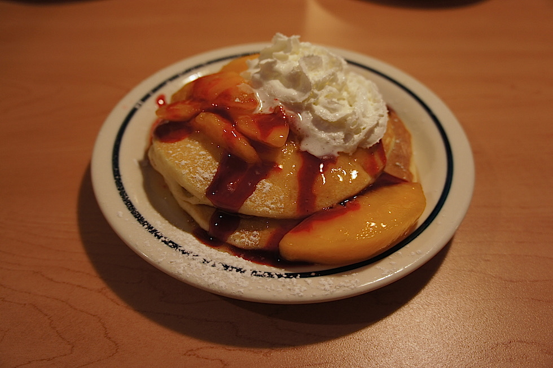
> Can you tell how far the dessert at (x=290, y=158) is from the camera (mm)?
Roughly 286 mm
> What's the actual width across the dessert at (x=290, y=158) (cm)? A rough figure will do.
Roughly 16 cm
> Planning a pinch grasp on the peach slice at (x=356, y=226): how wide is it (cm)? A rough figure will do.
Roughly 3 cm
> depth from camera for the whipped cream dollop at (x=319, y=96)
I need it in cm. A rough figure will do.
Roughly 30 cm
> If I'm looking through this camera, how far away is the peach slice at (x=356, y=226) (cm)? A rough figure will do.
Roughly 27 cm
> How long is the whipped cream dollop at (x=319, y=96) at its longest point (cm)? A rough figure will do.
Roughly 9 cm
